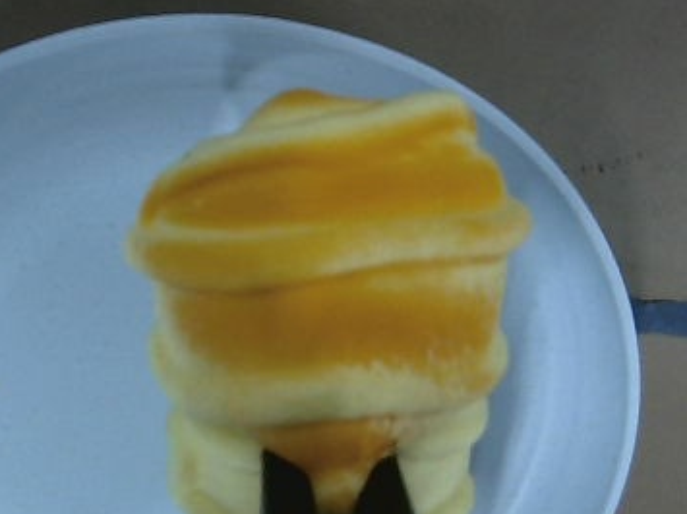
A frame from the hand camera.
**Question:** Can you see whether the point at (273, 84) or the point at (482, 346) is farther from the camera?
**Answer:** point at (273, 84)

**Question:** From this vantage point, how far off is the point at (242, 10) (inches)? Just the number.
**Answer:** 7.5

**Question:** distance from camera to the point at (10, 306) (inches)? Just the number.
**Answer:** 8.0

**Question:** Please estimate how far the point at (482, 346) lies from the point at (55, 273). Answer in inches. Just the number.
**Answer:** 4.1

